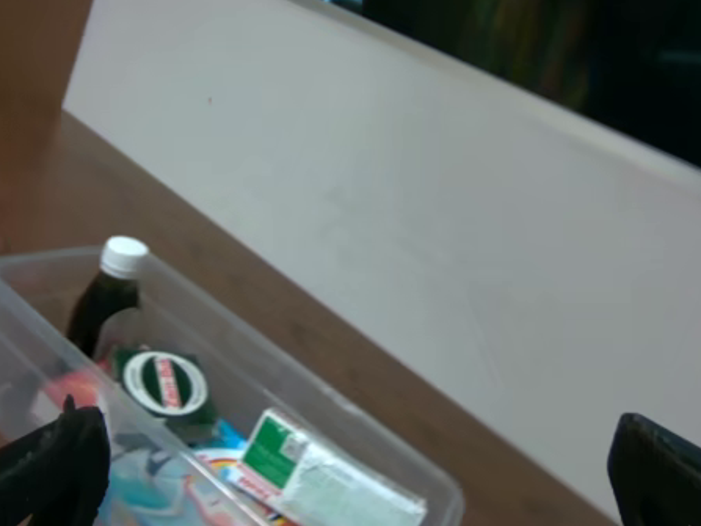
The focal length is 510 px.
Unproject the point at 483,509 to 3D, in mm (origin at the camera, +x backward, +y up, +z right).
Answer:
(-478, -234, 127)

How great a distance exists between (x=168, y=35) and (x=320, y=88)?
320mm

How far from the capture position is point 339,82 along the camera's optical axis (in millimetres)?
696

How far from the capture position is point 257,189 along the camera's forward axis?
77.7 centimetres

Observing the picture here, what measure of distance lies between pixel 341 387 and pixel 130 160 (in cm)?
59.2

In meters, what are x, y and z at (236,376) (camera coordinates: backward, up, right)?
(-0.379, -0.084, -0.085)

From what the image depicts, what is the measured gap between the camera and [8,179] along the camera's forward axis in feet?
2.05

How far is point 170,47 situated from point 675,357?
84.7 cm

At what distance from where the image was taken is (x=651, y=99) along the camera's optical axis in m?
0.56

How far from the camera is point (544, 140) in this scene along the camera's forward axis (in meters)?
0.58

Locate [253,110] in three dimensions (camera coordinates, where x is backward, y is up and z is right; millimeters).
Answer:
(-771, 229, -147)

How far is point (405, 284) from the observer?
67.0 centimetres

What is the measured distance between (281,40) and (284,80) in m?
0.06

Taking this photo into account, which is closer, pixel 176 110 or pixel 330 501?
pixel 330 501

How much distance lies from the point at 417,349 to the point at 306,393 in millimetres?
333

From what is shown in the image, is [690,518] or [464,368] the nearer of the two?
[690,518]

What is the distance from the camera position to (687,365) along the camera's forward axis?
0.53 meters

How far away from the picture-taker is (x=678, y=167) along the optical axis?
52.4cm

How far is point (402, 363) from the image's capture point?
0.68 m

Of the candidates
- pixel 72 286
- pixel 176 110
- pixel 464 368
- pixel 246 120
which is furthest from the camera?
pixel 176 110

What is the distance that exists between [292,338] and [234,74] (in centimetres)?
43.1

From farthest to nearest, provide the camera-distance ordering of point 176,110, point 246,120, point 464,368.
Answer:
point 176,110
point 246,120
point 464,368

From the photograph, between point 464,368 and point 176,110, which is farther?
point 176,110
